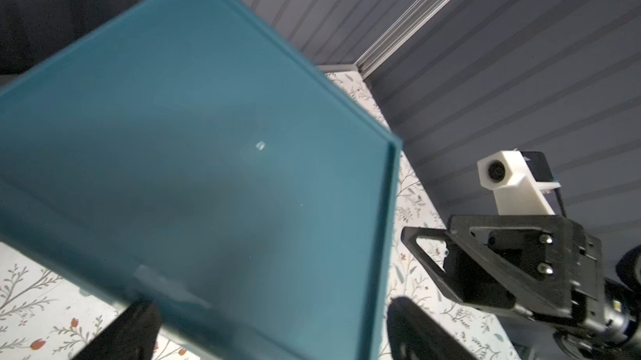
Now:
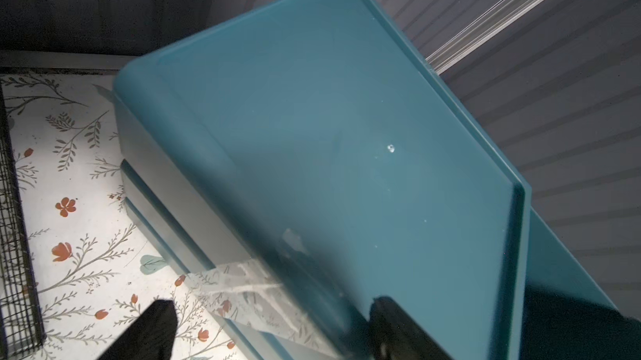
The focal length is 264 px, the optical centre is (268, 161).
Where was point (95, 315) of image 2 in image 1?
[30, 346]
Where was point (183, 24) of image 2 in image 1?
hidden
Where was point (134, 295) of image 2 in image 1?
[74, 319]
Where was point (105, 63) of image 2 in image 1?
hidden
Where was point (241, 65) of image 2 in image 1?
[129, 88]
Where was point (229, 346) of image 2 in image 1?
[180, 353]
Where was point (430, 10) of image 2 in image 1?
[358, 9]
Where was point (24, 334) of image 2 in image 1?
out of view
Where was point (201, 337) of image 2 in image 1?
hidden
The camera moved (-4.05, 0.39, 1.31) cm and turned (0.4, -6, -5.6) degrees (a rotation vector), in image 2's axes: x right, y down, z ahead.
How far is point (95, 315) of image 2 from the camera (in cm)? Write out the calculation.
Same point in image 1: (30, 346)
Lens distortion: small, but non-square pixels can throw off triangulation
Depth by eye ≈ 23.7 cm
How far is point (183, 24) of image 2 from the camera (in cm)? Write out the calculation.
Same point in image 1: hidden, so can't triangulate
Depth by eye ≈ 35.1 cm
